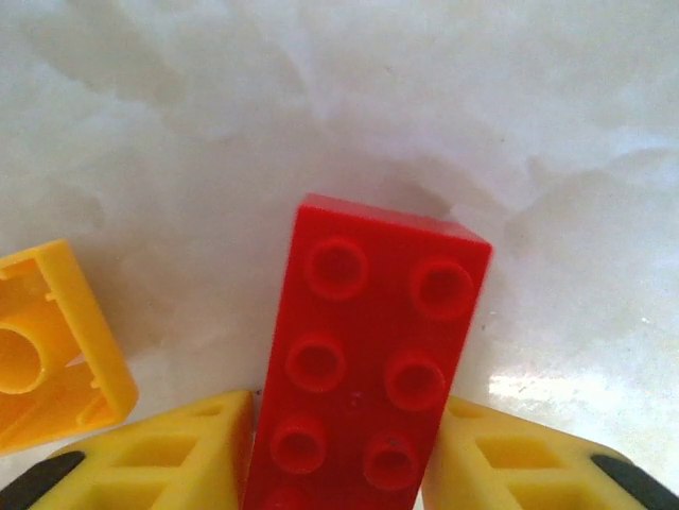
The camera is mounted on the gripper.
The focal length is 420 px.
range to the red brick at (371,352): 0.07 m
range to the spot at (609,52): 0.07 m
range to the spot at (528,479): 0.06 m
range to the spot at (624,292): 0.09 m
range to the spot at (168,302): 0.09 m
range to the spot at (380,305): 0.07 m
